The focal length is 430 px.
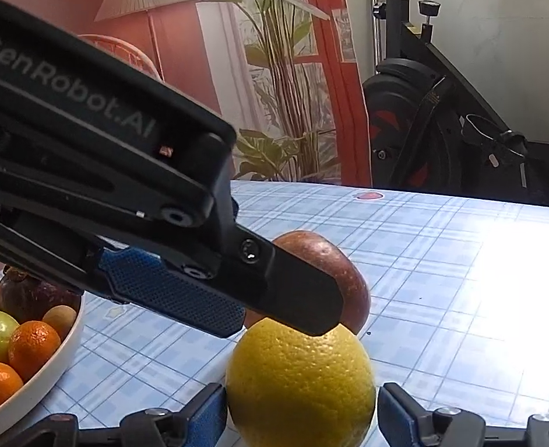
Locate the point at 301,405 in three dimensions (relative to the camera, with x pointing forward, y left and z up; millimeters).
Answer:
(114, -7, -50)

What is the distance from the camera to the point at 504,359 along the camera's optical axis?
0.607ft

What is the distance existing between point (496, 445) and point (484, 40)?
4.573 ft

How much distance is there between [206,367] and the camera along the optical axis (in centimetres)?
23.1

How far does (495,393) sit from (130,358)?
209mm

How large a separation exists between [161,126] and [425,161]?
118.5cm

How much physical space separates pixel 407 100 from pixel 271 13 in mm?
432

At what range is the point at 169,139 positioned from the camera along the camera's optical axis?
0.074m

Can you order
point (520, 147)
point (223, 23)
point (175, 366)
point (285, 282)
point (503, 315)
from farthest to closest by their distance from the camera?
point (223, 23)
point (520, 147)
point (175, 366)
point (503, 315)
point (285, 282)

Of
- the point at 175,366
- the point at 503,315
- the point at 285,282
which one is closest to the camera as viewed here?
the point at 285,282

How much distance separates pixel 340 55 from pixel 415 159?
0.357 metres

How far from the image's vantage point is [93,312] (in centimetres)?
32.1

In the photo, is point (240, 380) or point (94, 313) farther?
point (94, 313)

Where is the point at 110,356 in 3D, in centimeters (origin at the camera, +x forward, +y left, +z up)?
(25.9, 10.7, -8.3)

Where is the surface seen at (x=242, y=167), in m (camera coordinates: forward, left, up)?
(1.071, 0.078, 0.137)

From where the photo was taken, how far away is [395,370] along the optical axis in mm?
199

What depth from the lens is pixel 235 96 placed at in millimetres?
1018

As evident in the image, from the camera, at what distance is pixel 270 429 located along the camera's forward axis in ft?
0.378

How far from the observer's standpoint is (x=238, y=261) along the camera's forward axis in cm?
10.3

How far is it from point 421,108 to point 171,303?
3.441 ft

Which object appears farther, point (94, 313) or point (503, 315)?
point (94, 313)

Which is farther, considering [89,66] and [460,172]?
[460,172]

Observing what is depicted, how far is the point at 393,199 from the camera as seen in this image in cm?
40.3
